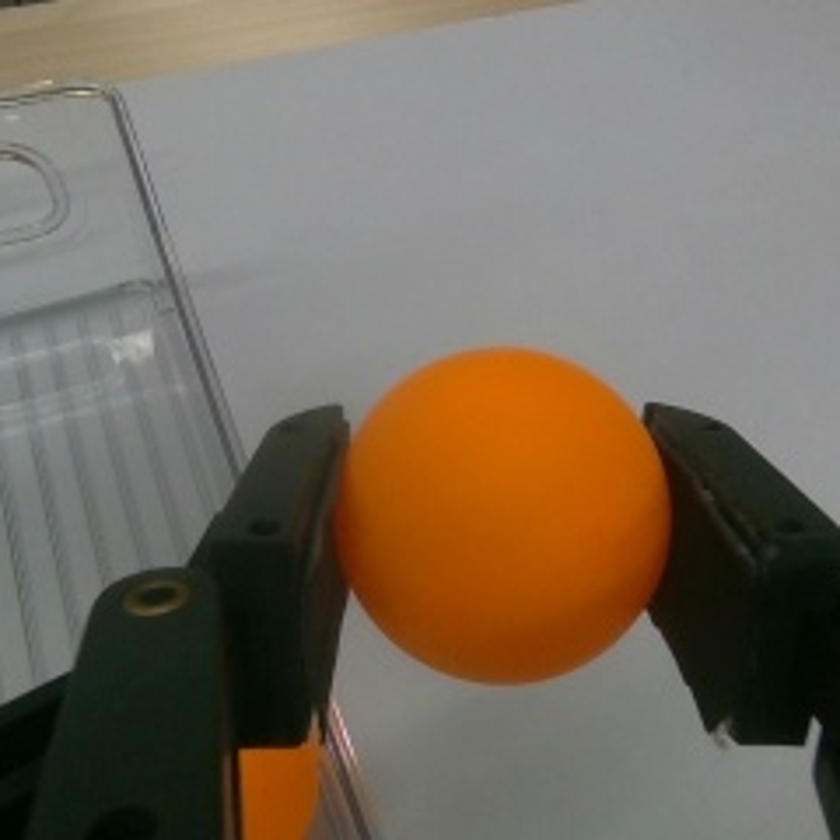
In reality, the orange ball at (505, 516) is 3.4 cm wide.
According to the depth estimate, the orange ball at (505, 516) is 7.1 cm from the camera.
